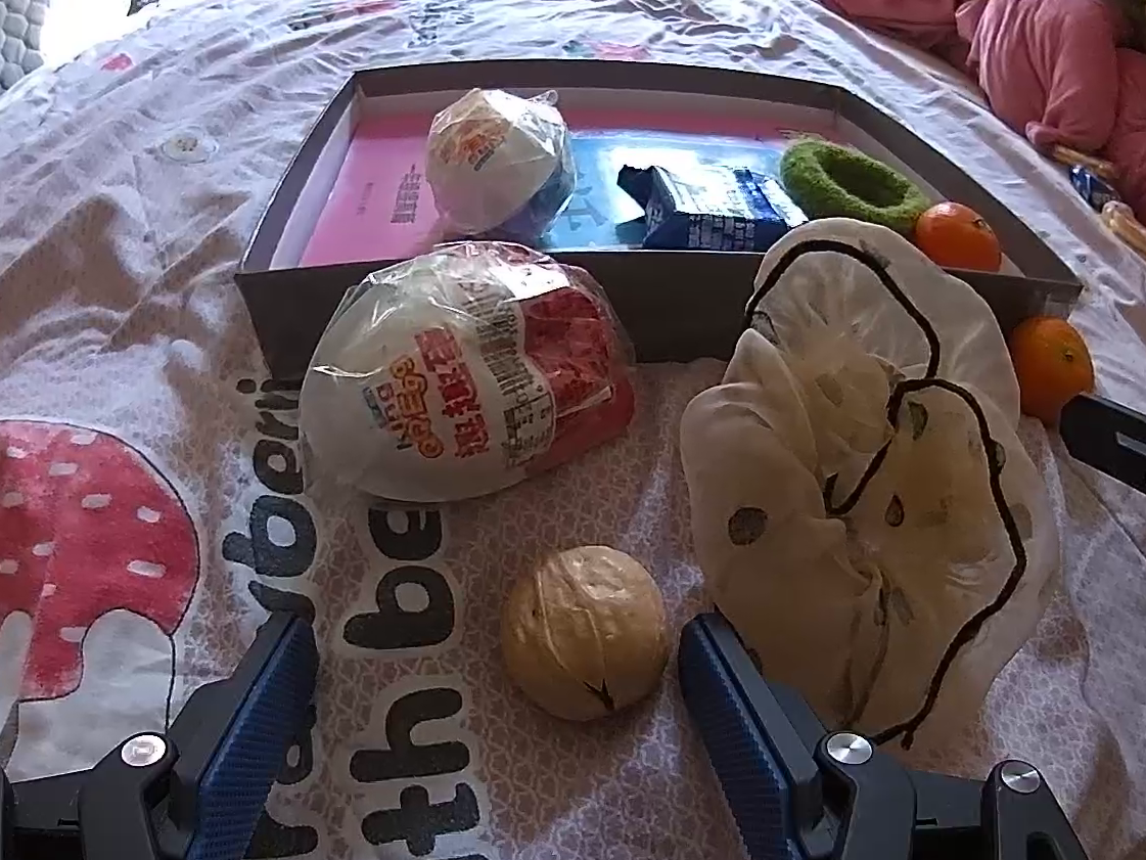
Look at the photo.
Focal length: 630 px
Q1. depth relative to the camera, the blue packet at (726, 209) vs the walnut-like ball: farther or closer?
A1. farther

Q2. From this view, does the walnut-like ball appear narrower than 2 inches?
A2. yes

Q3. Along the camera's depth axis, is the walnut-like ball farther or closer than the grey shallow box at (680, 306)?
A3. closer

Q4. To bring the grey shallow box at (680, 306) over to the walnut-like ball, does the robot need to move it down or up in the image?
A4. down

